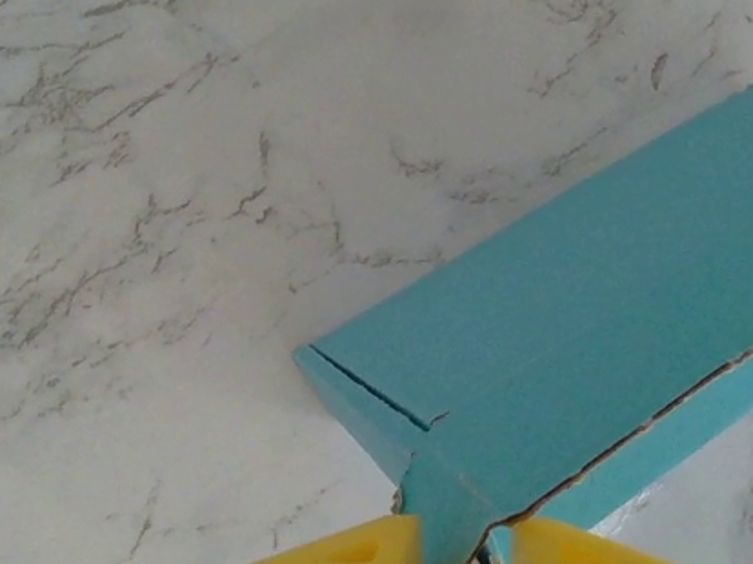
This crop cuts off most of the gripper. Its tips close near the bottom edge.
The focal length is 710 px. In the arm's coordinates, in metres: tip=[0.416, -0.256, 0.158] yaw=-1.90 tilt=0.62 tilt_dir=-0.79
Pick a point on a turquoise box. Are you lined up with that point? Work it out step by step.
Turquoise box: at (562, 362)
Where the gripper would land if it went straight down: (468, 555)
Gap right in the picture ≈ 0.024 m
Gap up in the picture ≈ 0.026 m
Picture right, in the arm's axes = (cos(yaw), sin(yaw)) = (cos(-1.90), sin(-1.90)) = (-0.323, -0.946)
Picture up, in the arm's axes = (-sin(yaw), cos(yaw)) = (0.946, -0.323)
Move = gap right × picture right + gap up × picture up = 0.024 × (-0.323, -0.946) + 0.026 × (0.946, -0.323) = (0.017, -0.031) m
New position = tip + move = (0.416, -0.256) + (0.017, -0.031) = (0.433, -0.287) m
Distance to move = √(0.017² + (-0.031)²) = 0.035 m
Lined up (within 0.02 m)? 0.035 ≥ 0.02, so no
